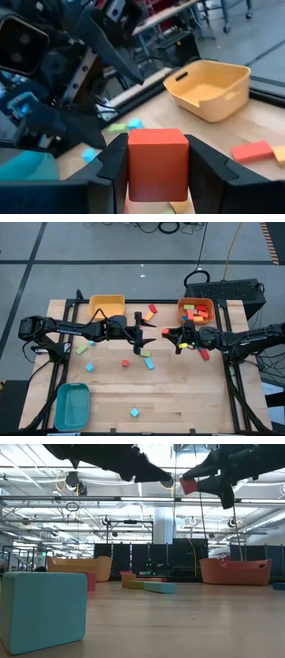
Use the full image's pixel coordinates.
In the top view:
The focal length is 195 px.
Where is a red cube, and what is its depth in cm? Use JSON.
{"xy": [157, 162], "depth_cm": 9.3}
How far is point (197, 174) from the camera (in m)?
0.08
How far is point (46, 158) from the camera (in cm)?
48.3
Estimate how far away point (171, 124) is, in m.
0.52
